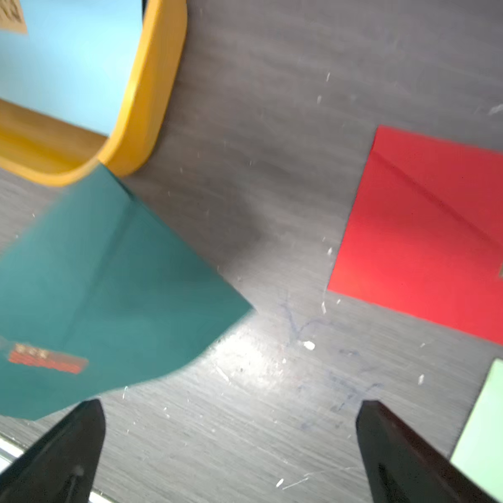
[request] If the photo were cut along a vertical line running between the light blue envelope near [43, 64] and the red envelope near [478, 261], which piece would hold the red envelope near [478, 261], the left or right one?
[reply] right
[request] Is pulling the red envelope near [478, 261] to the right in the photo a way to move it away from the light blue envelope near [43, 64]?
[reply] yes
